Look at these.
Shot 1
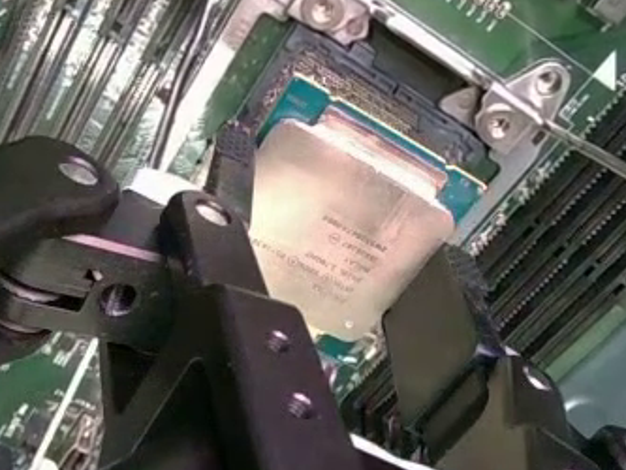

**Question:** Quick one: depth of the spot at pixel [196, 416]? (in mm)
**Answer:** 82 mm.

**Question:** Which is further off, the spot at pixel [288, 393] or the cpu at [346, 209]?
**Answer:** The cpu at [346, 209].

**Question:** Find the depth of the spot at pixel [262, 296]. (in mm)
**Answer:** 93 mm.

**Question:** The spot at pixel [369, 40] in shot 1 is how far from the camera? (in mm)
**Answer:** 161 mm.

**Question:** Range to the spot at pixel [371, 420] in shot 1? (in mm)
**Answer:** 210 mm.

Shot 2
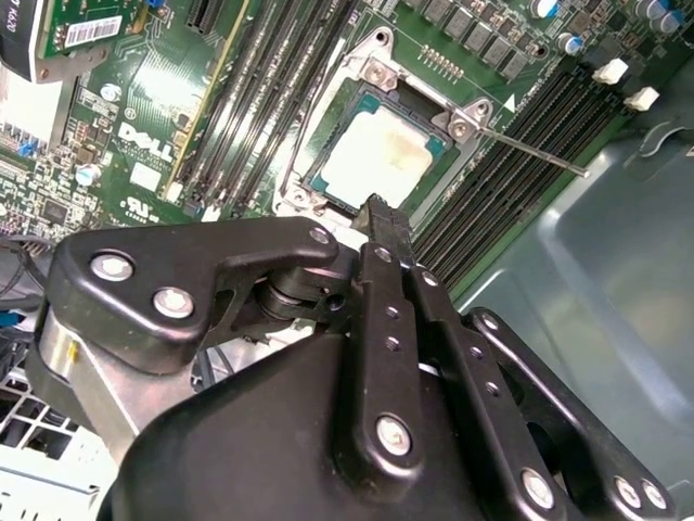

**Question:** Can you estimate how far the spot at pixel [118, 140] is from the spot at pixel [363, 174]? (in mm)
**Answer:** 120 mm.

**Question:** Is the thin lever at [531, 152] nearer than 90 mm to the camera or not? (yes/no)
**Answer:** No.

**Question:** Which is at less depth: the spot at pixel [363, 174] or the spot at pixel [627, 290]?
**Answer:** The spot at pixel [627, 290].

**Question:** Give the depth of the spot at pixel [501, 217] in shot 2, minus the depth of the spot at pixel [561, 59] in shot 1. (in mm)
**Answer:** 62 mm.

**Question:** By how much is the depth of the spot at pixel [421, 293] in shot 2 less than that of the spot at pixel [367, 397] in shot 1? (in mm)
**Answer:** 93 mm.

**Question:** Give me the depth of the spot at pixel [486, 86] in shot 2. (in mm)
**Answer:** 192 mm.

